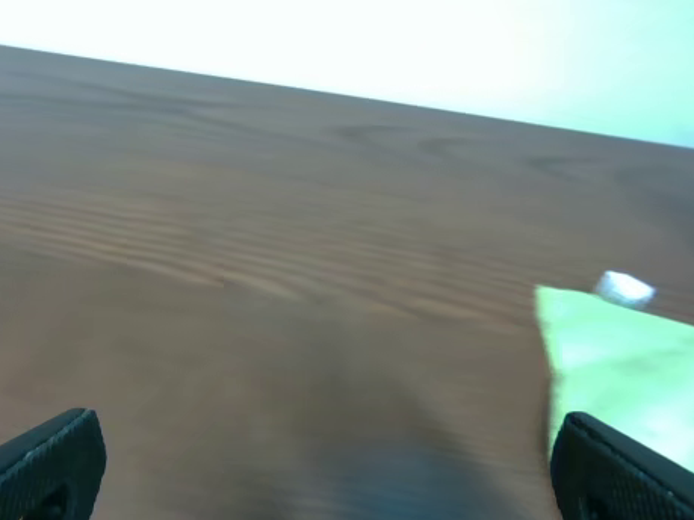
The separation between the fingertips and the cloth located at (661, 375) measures 25.8 cm.
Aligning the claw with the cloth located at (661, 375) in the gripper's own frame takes 18.7 cm to the right and 10.3 cm down.
